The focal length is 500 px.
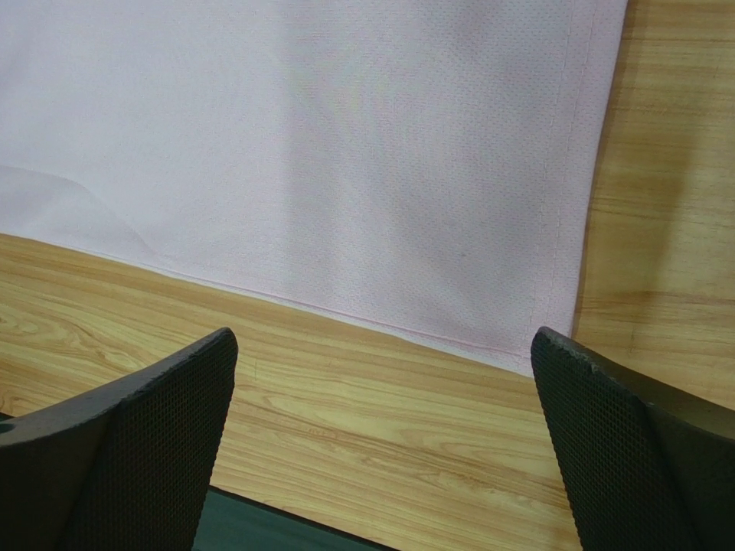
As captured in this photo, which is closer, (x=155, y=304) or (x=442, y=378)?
(x=442, y=378)

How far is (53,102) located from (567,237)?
25.7cm

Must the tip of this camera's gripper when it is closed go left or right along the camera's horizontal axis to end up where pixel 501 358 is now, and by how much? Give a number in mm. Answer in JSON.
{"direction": "right", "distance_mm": 51}

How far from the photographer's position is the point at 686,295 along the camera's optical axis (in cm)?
17.0

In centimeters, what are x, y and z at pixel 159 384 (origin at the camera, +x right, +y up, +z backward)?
(-4.2, -2.2, -10.1)

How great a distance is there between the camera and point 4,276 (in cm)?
31.8

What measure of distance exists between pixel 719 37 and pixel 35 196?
32.6 cm

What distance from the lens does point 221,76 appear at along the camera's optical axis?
21.4 centimetres

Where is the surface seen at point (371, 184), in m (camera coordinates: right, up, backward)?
(0.002, 0.037, -0.203)

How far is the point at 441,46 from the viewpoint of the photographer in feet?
0.577

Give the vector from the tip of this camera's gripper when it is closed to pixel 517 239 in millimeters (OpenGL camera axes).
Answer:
(52, 31, -38)

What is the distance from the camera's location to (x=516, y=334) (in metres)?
0.199

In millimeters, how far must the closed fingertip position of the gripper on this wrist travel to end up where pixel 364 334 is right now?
79

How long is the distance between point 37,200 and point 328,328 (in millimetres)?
187

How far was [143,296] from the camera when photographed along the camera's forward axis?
0.275 meters

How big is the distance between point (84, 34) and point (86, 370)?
196 millimetres

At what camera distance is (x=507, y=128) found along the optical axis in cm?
17.6

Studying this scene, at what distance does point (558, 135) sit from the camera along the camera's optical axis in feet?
0.557

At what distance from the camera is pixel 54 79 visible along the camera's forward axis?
250 mm

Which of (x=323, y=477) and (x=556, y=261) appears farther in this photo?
(x=323, y=477)

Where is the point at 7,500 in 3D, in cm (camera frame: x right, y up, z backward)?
(-4.4, -2.8, -6.2)

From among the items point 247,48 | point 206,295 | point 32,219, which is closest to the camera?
point 247,48

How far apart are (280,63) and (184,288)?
12.6 cm

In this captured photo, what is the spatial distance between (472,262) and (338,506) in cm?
16.2

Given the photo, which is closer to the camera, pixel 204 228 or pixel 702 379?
pixel 702 379

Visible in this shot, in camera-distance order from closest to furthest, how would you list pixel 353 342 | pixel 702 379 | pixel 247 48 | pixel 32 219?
pixel 702 379
pixel 247 48
pixel 353 342
pixel 32 219

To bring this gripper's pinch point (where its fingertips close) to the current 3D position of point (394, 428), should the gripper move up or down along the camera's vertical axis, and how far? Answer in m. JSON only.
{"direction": "down", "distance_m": 0.057}
